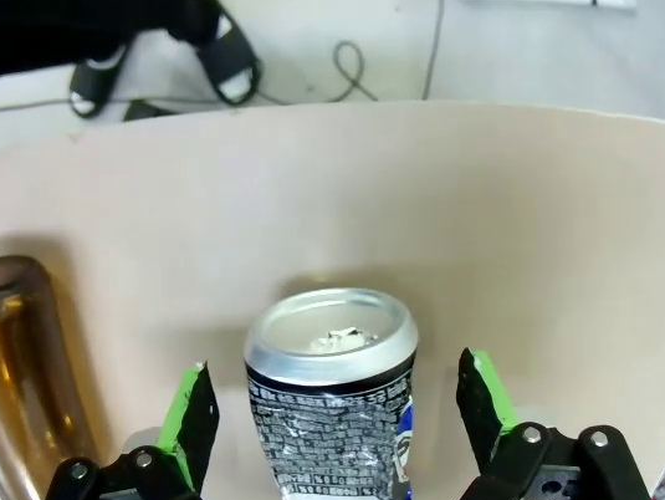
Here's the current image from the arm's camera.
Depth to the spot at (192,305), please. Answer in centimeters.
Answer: 15.6 cm.
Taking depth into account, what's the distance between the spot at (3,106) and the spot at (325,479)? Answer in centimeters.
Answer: My estimate is 129.1 cm.
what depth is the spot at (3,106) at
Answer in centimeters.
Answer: 94.9 cm, roughly.
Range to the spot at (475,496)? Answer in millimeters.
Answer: The spot at (475,496) sits about 76 mm away.
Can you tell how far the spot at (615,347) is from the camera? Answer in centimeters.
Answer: 15.2 cm.
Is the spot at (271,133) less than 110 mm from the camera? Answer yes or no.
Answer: no
